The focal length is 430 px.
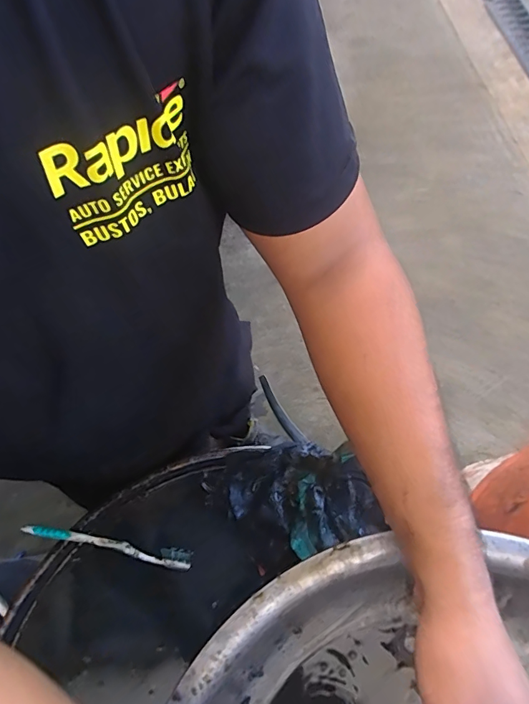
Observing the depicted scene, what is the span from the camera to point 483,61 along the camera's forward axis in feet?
6.421

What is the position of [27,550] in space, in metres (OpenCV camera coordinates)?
(-0.681, 0.571, 1.237)

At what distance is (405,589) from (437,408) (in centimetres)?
24.9

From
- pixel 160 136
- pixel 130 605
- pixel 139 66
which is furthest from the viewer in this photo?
pixel 130 605

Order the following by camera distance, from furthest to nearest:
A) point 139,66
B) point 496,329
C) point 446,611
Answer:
point 496,329 > point 446,611 > point 139,66

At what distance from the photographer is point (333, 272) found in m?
0.303

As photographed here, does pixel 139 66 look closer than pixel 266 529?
Yes

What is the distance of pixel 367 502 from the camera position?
1.547ft

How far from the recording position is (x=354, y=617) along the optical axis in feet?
1.454

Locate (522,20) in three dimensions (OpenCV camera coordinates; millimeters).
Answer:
(1285, -1652, 2143)

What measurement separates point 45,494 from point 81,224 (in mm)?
1430

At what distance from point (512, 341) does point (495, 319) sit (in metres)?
0.096

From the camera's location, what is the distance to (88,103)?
18.1 centimetres

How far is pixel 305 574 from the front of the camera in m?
0.352

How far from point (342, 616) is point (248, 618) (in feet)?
0.471

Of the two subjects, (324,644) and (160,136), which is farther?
(324,644)

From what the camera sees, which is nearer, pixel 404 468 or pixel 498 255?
pixel 404 468

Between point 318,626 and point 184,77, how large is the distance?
478mm

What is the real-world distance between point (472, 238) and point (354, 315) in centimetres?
157.6

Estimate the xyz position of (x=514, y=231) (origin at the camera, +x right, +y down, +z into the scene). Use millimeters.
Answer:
(952, -460, 1638)

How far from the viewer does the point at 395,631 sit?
44.6 cm

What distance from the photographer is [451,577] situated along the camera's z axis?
26.1cm

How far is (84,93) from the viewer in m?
0.178
